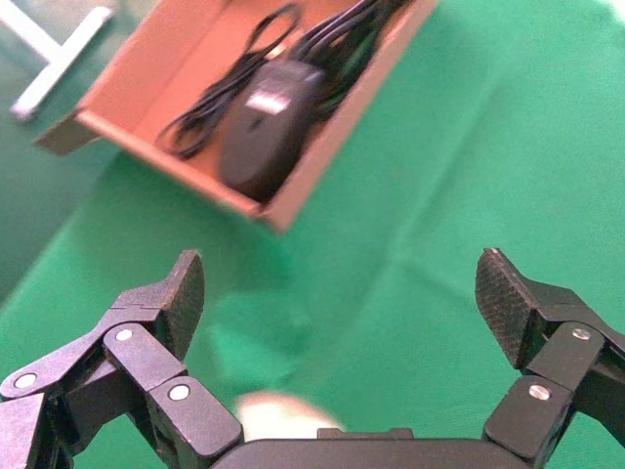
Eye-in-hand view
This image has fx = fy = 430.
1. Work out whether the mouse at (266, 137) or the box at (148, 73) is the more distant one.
The box
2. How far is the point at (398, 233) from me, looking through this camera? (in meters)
~0.298 meters
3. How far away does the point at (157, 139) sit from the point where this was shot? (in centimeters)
~35.9 centimeters
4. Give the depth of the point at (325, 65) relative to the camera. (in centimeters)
~31.2 centimeters
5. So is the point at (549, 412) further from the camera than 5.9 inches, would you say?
No
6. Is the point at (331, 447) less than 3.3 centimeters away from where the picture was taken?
No
